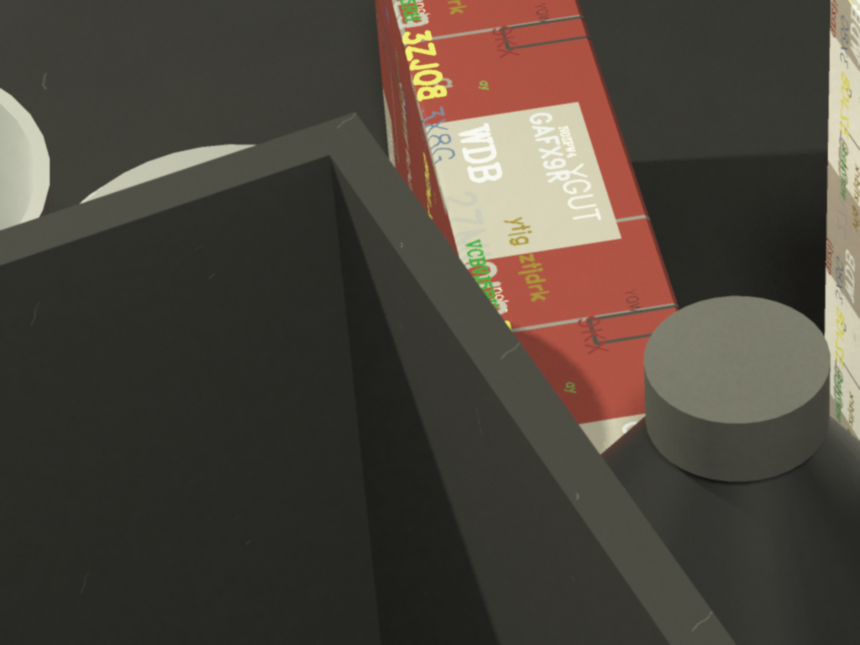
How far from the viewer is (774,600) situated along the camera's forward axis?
576mm

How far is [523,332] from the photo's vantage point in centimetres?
66.0

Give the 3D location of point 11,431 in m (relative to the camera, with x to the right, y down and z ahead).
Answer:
(-0.058, 0.015, 0.492)

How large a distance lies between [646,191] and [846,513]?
0.24 meters

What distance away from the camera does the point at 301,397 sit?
51.2cm

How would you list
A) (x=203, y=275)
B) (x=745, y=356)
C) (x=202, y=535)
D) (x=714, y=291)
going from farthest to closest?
(x=714, y=291), (x=745, y=356), (x=202, y=535), (x=203, y=275)

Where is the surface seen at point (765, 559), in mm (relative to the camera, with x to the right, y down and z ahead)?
(54, 38, 575)

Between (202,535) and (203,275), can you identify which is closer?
(203,275)

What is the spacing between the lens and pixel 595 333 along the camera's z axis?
2.161 ft

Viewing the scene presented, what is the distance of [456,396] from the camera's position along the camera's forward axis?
0.47m

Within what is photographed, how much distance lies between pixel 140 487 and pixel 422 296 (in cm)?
6.5

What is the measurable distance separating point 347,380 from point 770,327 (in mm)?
93

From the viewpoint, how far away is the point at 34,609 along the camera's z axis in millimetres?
516

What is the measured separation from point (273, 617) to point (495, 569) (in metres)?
0.07

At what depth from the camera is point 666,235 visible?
80.3cm

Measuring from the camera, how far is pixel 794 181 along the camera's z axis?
2.669ft

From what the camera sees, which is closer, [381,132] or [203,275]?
[203,275]

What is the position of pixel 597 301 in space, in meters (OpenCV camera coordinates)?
(0.031, -0.004, 0.665)

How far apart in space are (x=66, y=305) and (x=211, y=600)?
67mm

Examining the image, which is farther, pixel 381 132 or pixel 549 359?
pixel 381 132

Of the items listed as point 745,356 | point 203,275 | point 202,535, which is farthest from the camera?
point 745,356

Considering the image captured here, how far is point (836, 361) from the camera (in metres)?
0.64

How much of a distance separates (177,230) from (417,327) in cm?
3.6
